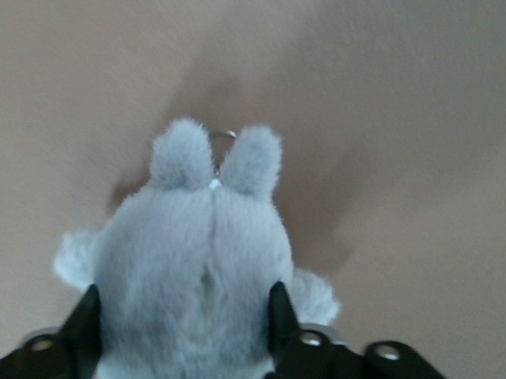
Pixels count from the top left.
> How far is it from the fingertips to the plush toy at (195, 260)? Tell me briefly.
From the end effector fingertips to the plush toy at (195, 260) it is 0.04 m.
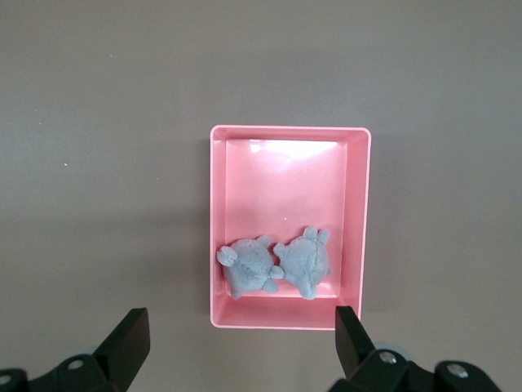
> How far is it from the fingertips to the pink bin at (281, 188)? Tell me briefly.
From the end effector fingertips to the pink bin at (281, 188) it is 0.42 m.
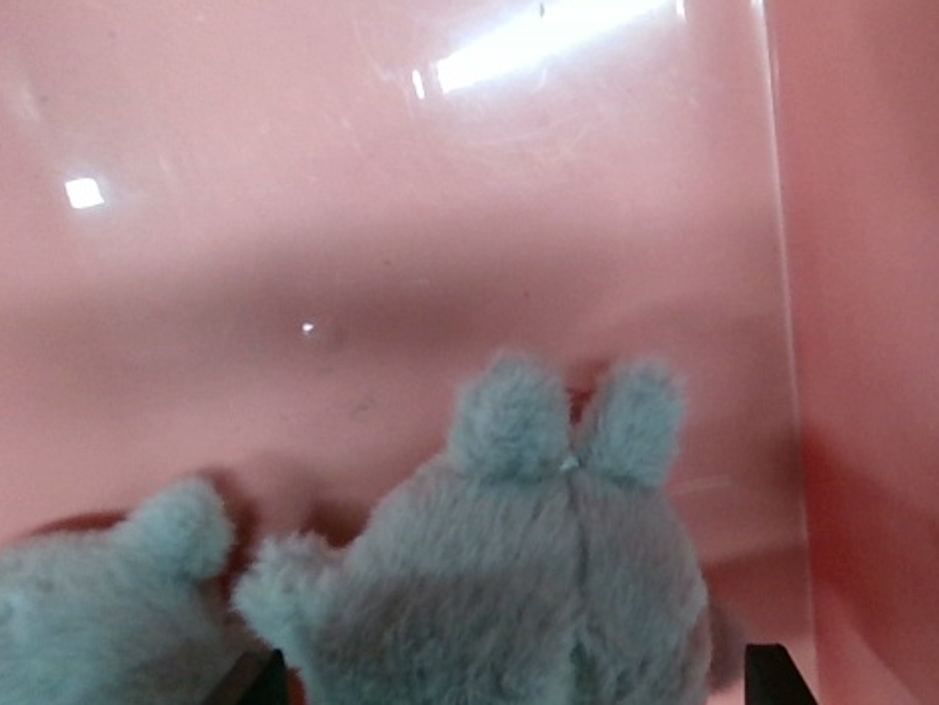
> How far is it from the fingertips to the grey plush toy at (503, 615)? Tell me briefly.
From the end effector fingertips to the grey plush toy at (503, 615) it is 0.03 m.
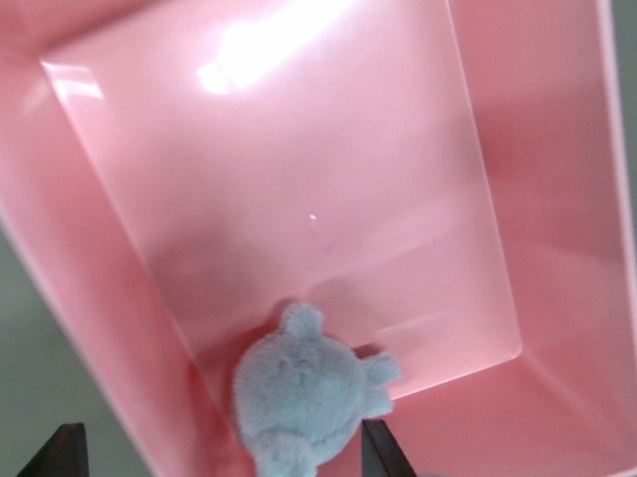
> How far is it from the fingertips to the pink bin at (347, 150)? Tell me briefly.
From the end effector fingertips to the pink bin at (347, 150) it is 0.18 m.
